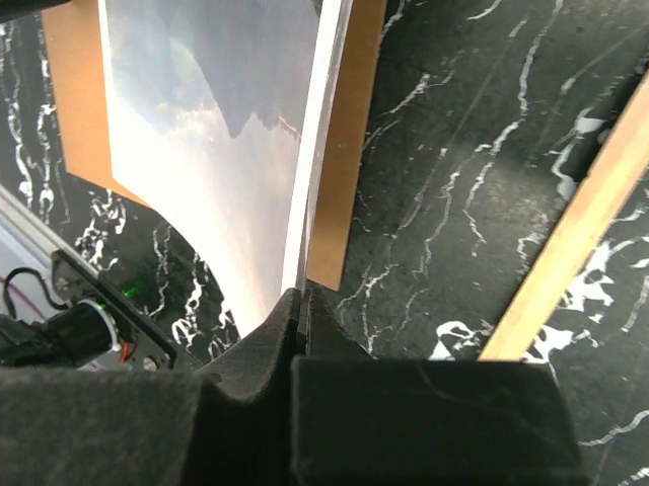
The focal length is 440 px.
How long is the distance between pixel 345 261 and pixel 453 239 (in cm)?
7.5

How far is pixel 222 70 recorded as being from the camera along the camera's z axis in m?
0.281

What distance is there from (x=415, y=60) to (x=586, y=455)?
0.791 ft

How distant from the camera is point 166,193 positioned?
0.359 metres

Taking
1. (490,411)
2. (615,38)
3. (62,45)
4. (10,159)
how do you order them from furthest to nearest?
(10,159) → (62,45) → (615,38) → (490,411)

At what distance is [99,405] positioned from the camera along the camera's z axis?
0.031m

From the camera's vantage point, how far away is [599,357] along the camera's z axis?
0.227 metres

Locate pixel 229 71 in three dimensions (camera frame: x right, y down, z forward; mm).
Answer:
(-60, -108, 277)

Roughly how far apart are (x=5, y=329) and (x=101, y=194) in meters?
0.149

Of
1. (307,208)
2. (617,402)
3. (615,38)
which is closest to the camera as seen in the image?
(307,208)

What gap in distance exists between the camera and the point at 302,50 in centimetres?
24.1

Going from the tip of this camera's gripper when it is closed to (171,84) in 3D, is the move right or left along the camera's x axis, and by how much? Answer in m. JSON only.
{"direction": "left", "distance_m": 0.100}

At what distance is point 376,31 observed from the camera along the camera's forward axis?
8.85 inches

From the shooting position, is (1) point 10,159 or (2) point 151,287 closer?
(2) point 151,287

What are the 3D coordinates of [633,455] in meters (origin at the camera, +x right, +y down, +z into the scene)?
(0.168, 0.116, 0.236)

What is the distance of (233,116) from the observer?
0.948 feet

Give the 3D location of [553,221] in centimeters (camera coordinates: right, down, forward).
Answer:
(11.3, -1.1, 21.5)

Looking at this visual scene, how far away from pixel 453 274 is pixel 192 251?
0.726ft

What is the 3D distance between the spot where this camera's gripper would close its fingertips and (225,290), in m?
0.226

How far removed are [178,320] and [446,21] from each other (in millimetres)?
342

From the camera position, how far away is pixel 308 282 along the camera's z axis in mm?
311

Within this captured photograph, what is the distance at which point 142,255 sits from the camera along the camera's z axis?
415mm

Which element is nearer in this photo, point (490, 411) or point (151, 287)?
point (490, 411)

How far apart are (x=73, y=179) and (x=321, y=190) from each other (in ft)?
0.956

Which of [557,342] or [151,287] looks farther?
[151,287]

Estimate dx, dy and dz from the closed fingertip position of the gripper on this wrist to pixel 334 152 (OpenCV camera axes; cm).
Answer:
(1.3, -7.3, 11.2)

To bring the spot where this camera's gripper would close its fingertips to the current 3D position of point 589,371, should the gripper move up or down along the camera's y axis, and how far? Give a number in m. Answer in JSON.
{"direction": "down", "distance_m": 0.049}
